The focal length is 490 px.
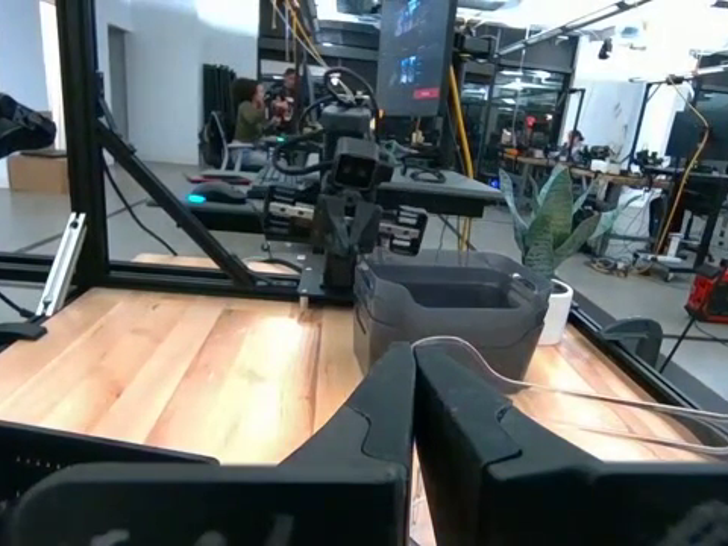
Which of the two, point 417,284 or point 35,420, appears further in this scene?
point 417,284

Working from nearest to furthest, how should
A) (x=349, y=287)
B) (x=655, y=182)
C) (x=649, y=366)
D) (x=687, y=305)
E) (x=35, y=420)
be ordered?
(x=35, y=420) → (x=649, y=366) → (x=349, y=287) → (x=687, y=305) → (x=655, y=182)

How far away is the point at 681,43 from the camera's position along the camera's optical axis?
13.387 ft

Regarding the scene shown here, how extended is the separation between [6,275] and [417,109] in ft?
2.828

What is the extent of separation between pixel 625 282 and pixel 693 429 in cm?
327.9

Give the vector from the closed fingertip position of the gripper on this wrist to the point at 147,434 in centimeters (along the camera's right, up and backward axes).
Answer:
(-19.7, -11.9, -31.1)

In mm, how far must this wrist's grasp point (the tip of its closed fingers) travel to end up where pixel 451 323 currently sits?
396

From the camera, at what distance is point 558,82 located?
4.516 m

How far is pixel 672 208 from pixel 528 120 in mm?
1552

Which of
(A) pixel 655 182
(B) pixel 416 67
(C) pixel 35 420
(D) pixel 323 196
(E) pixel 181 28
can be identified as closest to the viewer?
(C) pixel 35 420

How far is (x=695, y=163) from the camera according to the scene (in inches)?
131.45

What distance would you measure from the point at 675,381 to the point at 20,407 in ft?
2.336

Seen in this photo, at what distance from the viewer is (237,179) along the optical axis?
1.234 meters

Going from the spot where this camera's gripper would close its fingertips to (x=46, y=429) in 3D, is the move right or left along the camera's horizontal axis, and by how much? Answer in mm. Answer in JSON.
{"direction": "left", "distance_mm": 211}

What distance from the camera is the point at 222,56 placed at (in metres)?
4.707

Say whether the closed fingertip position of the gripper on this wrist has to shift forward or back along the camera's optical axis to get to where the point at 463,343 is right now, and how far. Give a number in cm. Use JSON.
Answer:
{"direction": "forward", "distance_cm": 39.2}

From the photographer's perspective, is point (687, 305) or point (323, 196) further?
point (687, 305)

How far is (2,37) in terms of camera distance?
3740 mm

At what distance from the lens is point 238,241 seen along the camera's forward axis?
1.017m

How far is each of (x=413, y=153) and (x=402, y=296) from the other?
984 mm

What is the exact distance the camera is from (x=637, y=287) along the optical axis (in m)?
3.367

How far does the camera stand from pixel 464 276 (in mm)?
646

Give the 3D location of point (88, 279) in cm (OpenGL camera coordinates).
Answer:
(-39.2, -1.0, -70.5)

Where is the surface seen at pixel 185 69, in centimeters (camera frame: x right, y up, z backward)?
(-170.9, 195.9, -474.3)

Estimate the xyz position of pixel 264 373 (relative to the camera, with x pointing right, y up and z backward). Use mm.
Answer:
(-107, -109, -533)

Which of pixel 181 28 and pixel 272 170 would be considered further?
pixel 181 28

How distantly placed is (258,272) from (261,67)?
4.497 metres
